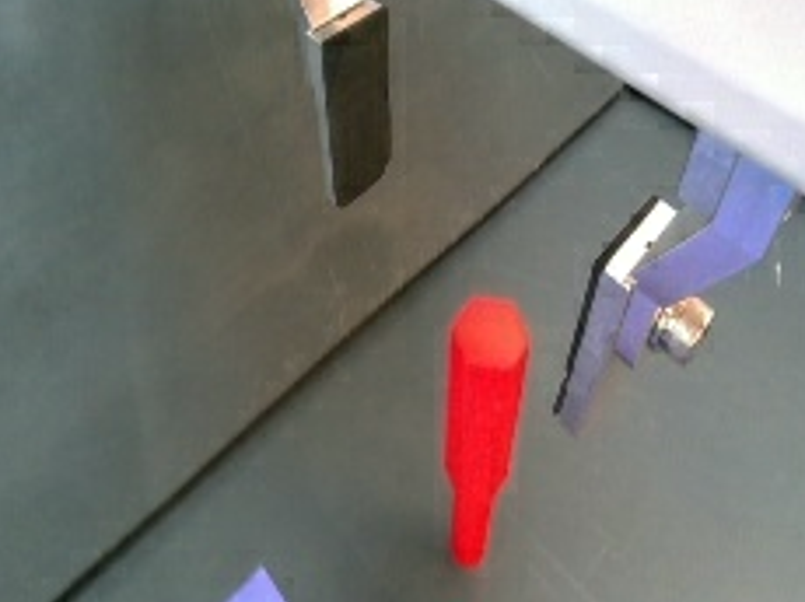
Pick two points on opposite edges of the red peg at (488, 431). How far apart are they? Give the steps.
Actual span: about 2.0 cm
Opposite edges: (450, 430), (513, 433)
Apparent span = sqrt((513 - 450)^2 + (433 - 430)^2) = 63 px
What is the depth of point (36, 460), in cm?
20.9
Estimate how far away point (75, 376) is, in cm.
21.5
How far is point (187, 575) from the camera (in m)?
0.226
